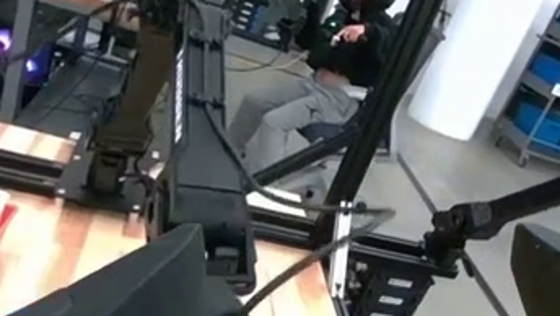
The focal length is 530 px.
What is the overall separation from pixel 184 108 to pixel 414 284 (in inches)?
26.24

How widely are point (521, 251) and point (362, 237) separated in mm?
883

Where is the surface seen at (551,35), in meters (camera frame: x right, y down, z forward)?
(2.548, -1.155, 4.770)

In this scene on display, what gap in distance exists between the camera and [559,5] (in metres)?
4.661

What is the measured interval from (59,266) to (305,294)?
1.129 ft

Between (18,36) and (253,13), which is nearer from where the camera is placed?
(18,36)

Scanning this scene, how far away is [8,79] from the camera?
225.5 centimetres

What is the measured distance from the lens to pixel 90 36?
3311 millimetres

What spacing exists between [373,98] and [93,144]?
421mm

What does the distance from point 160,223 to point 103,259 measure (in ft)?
1.157

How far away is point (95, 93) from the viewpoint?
2897 millimetres

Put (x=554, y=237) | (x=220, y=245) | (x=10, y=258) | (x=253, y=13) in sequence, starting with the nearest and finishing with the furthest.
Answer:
(x=554, y=237) < (x=220, y=245) < (x=10, y=258) < (x=253, y=13)

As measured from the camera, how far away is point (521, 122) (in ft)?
16.850

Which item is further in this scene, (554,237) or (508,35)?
(508,35)

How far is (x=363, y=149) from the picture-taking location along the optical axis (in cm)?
83.2

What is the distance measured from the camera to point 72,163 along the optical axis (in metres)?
0.862

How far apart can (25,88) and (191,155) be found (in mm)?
2386

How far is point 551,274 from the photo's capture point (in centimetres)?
8.9

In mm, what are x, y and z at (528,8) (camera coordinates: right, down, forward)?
(2186, -1311, 4480)

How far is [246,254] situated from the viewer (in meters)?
0.424

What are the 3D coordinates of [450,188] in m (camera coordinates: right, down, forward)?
(1.256, 0.222, 3.812)

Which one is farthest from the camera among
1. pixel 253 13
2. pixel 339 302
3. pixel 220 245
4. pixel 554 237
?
pixel 253 13

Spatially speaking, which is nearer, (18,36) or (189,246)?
(189,246)
